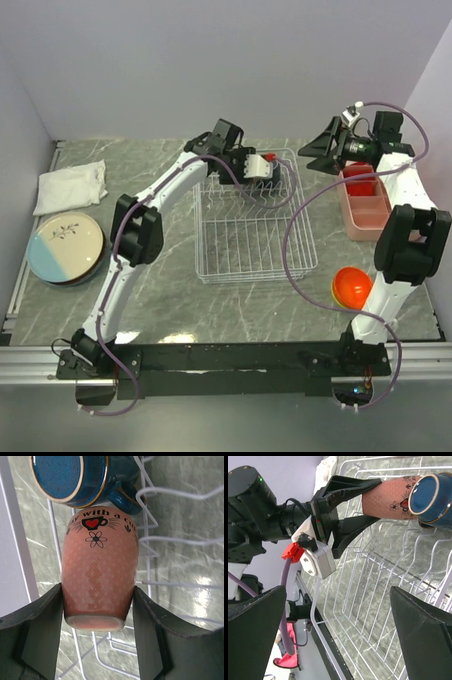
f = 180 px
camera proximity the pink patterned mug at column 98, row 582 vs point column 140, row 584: The pink patterned mug at column 98, row 582
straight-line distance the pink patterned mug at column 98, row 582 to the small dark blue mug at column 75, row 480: 7.0 cm
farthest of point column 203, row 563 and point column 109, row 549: Point column 203, row 563
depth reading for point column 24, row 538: 32.4 cm
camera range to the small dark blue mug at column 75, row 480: 12.1 cm
